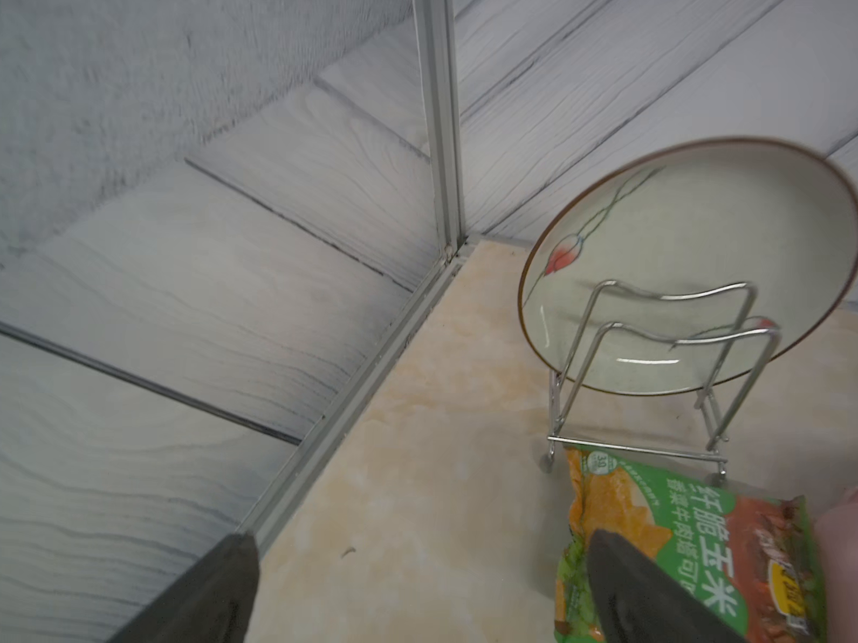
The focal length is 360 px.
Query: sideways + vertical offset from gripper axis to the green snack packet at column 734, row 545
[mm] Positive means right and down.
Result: [186, 105]
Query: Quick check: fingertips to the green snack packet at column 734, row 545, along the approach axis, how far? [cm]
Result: 7.3
